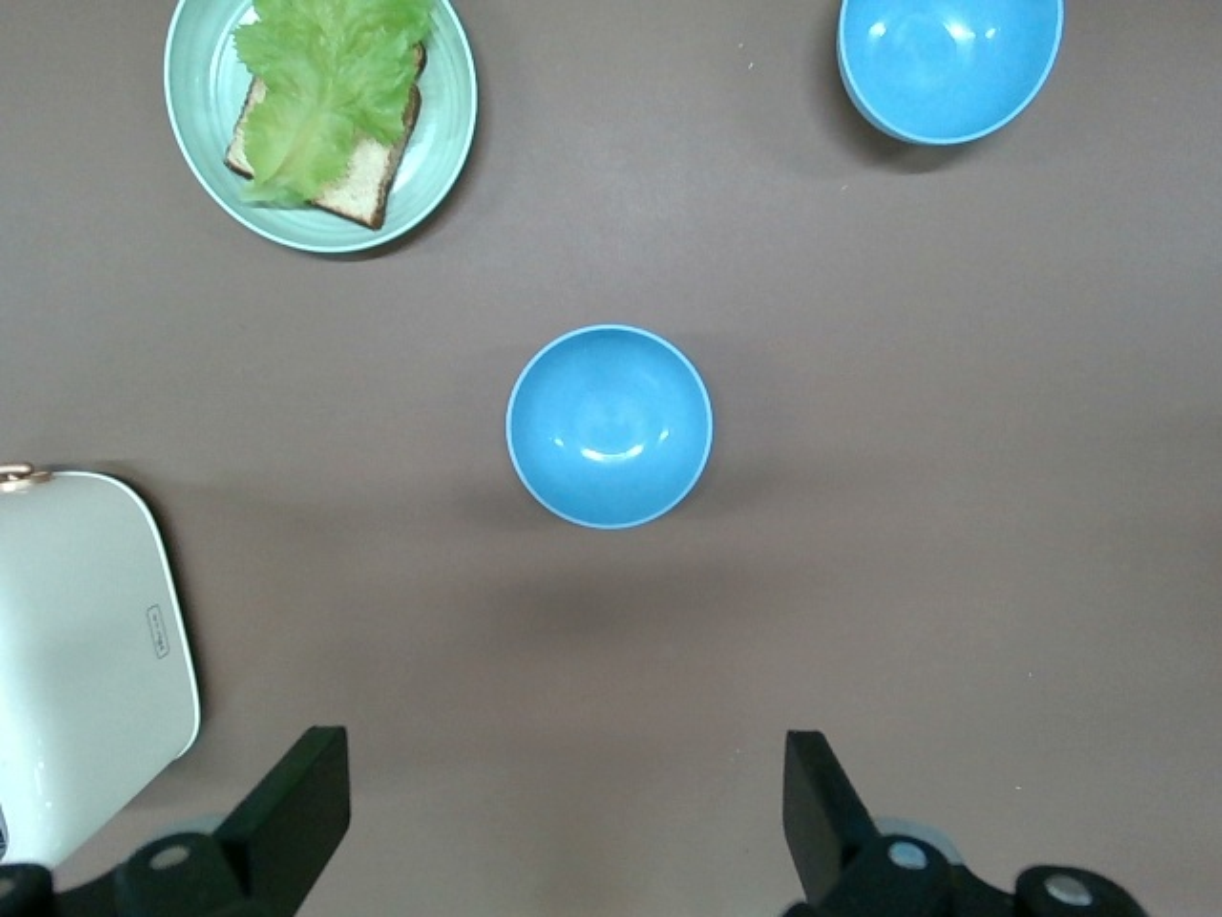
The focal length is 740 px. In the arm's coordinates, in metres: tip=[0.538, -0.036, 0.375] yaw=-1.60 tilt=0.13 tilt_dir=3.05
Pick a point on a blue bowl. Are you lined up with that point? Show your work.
Blue bowl: pixel (608, 419)
Where the gripper would land: (606, 444)
Error right in the picture ~ 0.002 m
Error up in the picture ~ 0.017 m
Picture right, in the arm's axes = (cos(yaw), sin(yaw)) = (cos(-1.60), sin(-1.60)) = (-0.029, -1.000)
Picture up, in the arm's axes = (-sin(yaw), cos(yaw)) = (1.000, -0.029)
Move = error right * picture right + error up * picture up = 0.002 * (-0.029, -1.000) + 0.017 * (1.000, -0.029) = (0.017, -0.002) m
Goal = tip + move = (0.538, -0.036) + (0.017, -0.002) = (0.555, -0.038) m
Length of the move = sqrt(0.017**2 + (-0.002)**2) = 0.017 m
Lined up (within 0.02 m)? 0.017 < 0.02, so yes
